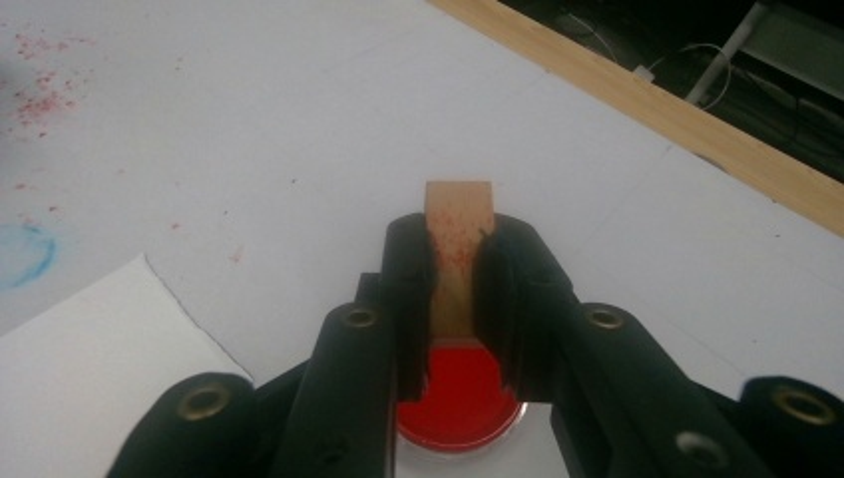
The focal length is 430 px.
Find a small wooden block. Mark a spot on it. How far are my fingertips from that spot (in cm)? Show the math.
Where the fingertips would meet: at (455, 264), depth ≈ 11.2 cm
Small wooden block: at (458, 200), depth ≈ 9.8 cm
Ahead = object depth − fingertip depth = 9.8 − 11.2 = -1.4 cm
Right of the fingertips ≈ 0.0 cm
Down from the fingertips ≈ -1.5 cm
Total distance = √(ahead² + right² + down²) = √((-1.4)² + 0.0² + (-1.5)²) = 2.1 cm
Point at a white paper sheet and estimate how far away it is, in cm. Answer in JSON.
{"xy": [94, 357], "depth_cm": 20.3}
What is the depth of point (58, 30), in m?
0.342
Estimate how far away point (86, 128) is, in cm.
28.7
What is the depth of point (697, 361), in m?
0.234
